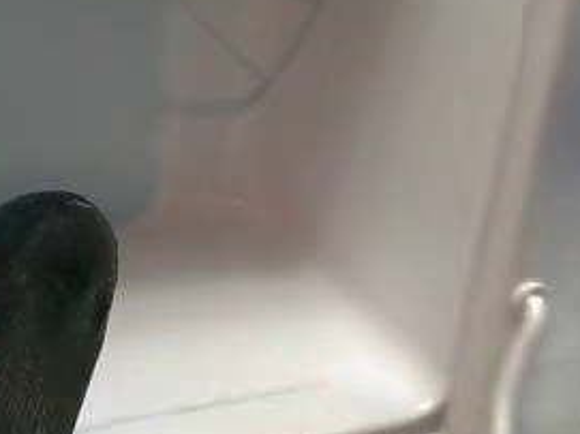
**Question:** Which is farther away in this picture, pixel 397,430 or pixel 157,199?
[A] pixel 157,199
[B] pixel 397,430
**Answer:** [A] pixel 157,199

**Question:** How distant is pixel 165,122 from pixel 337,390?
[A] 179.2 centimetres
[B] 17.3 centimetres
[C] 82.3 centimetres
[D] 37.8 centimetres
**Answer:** [B] 17.3 centimetres

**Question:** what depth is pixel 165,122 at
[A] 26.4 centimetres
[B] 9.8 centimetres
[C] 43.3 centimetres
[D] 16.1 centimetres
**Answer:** [C] 43.3 centimetres

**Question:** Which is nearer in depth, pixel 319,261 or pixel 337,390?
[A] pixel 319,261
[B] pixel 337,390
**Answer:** [B] pixel 337,390

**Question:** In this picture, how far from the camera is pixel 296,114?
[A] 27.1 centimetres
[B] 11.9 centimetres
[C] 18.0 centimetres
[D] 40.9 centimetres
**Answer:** [D] 40.9 centimetres

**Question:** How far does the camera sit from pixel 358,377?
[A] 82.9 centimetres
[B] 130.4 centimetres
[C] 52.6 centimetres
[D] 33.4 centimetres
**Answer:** [D] 33.4 centimetres

